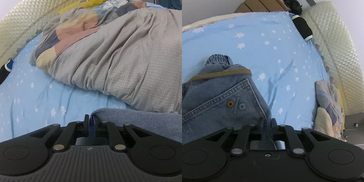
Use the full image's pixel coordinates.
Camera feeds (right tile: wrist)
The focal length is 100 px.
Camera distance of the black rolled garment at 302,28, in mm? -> roughly 866 millimeters
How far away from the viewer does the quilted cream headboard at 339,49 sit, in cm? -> roughly 102.1 centimeters
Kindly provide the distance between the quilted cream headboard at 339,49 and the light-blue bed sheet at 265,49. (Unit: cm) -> roughly 108.3 centimeters
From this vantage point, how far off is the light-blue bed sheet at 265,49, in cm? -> roughly 43.7 centimeters
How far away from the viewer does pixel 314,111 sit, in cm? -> roughly 65.9 centimeters
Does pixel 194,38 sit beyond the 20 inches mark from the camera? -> nope
